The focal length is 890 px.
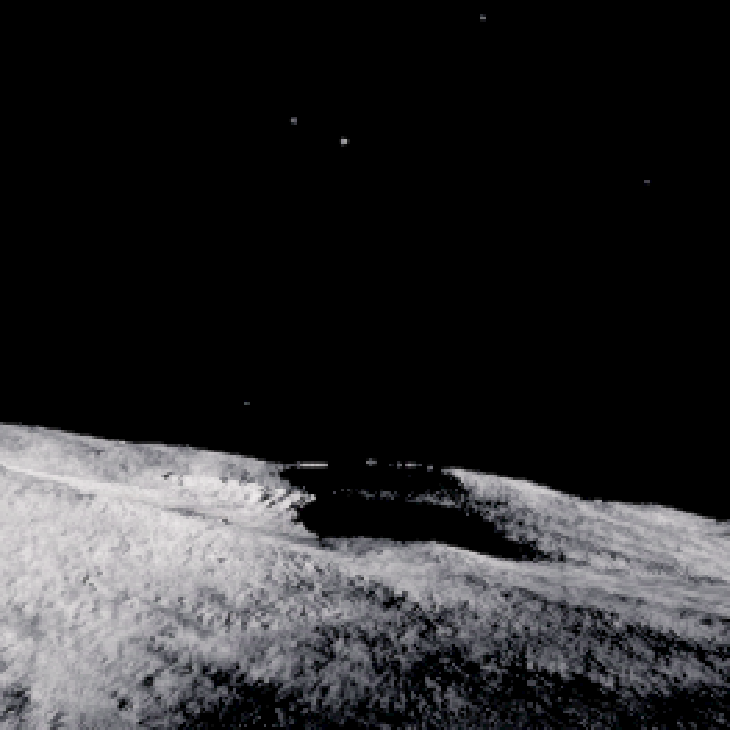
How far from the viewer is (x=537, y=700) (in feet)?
190

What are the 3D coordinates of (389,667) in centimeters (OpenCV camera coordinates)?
(189, 2423, 6808)

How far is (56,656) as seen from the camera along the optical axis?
6585cm

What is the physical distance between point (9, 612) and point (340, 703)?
27.2 m

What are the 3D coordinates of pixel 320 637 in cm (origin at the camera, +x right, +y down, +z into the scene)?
(-371, 2397, 7609)

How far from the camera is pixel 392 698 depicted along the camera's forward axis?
60623 mm

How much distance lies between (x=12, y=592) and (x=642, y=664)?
50.6m

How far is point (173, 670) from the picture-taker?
66053 millimetres

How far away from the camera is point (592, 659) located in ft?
230

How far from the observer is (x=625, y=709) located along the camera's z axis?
54.1 m

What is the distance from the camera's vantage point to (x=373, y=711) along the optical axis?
57.8 metres

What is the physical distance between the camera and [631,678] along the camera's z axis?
208ft

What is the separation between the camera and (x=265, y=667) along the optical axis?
67793 mm

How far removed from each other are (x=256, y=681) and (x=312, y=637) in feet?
38.3

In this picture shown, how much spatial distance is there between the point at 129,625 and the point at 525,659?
31.8 m

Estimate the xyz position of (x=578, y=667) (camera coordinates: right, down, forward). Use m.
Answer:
(17.16, 24.89, 67.51)

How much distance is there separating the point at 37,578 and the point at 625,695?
163ft
